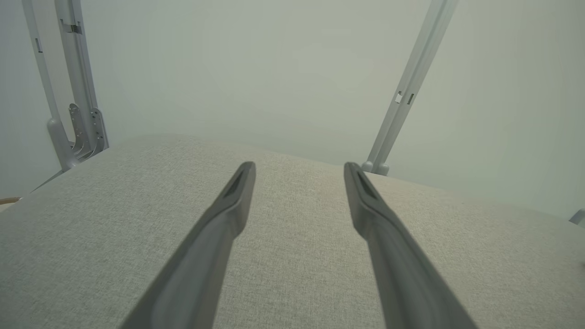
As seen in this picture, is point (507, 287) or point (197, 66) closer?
point (507, 287)

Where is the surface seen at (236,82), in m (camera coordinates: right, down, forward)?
(-0.156, -0.211, 0.619)

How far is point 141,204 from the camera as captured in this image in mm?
263

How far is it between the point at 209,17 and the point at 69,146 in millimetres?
547

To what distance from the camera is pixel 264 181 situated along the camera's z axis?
0.347m

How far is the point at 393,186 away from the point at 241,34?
507 mm

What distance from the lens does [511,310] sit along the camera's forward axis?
0.781 feet

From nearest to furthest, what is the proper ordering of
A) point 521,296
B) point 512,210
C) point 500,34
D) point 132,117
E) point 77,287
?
1. point 77,287
2. point 521,296
3. point 512,210
4. point 500,34
5. point 132,117

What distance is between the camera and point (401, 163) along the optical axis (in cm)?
74.6

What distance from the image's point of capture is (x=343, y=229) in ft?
0.962

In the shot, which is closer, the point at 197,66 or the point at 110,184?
the point at 110,184

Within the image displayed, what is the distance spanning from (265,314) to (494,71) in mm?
797

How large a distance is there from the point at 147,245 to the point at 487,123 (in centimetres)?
88.8

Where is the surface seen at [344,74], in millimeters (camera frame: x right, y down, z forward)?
(140, -226, 602)

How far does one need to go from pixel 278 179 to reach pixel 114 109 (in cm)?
64.2

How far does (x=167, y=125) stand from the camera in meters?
0.695

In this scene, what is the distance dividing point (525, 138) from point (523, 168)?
127 millimetres

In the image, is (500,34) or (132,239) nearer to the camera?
(132,239)

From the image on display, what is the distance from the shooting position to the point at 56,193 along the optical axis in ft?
0.830

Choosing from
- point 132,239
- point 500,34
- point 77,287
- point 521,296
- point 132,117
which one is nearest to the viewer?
point 77,287

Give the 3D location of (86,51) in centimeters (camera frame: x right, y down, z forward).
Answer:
(-57.2, -29.4, 58.4)

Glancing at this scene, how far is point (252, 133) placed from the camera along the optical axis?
0.700 m

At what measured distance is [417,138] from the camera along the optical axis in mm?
697
